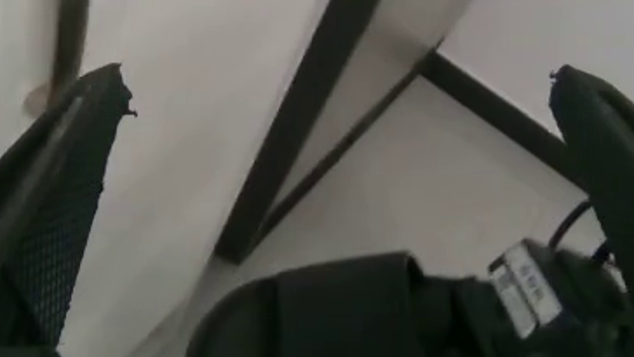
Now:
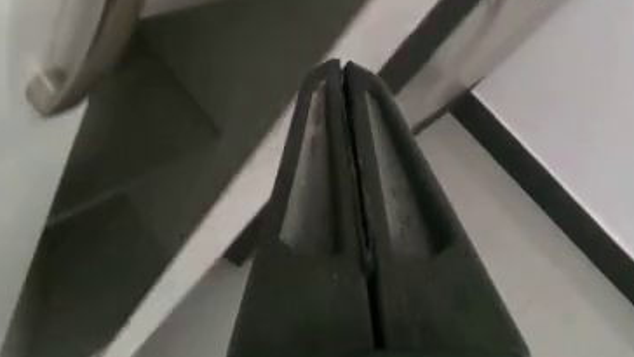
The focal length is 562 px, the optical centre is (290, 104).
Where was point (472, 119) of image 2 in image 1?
[441, 75]
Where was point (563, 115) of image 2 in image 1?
[526, 57]
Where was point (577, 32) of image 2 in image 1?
out of view
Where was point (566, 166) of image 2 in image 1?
[540, 105]
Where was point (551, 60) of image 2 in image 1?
[504, 7]
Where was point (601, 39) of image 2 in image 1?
out of view
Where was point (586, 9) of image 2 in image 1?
out of view
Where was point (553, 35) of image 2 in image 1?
out of view
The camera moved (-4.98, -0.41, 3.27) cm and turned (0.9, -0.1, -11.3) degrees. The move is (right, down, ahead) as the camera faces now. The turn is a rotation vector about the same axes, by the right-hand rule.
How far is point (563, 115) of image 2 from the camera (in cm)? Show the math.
In image 1: (526, 57)
Lens distortion: small
With the camera's turn undone = (526, 57) rotated by (-0.9, 0.1, 11.3) degrees = (531, 113)
Disparity in x = 531 - 563 = -32 px
Pixels from centre = 531 - 290 = 241 px
Depth = (focal length × move right - pixels from centre × move ahead) / disparity = (562 × (-4.98) - 241 × 3.27) / (-32) = (-2798.76 - 788.07) / (-32) = -3586.83 / (-32) = 112.1 cm
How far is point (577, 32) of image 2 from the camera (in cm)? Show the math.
In image 1: out of view, so can't triangulate
Estimated depth ≈ 103.1 cm
